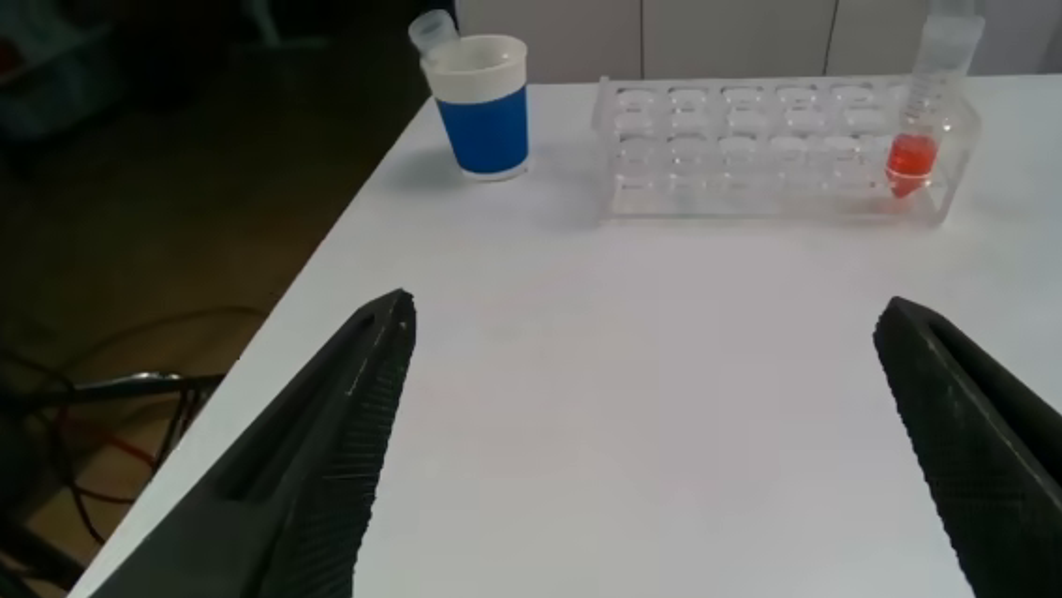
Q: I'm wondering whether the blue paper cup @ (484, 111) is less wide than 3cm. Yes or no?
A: No
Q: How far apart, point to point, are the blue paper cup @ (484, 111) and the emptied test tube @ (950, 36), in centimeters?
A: My estimate is 30.0cm.
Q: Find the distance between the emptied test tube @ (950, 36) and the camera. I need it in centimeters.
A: About 34.0cm.
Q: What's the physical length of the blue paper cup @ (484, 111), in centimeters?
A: Best guess, 10.9cm.
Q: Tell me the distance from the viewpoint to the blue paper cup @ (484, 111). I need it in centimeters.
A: Estimated at 44.3cm.
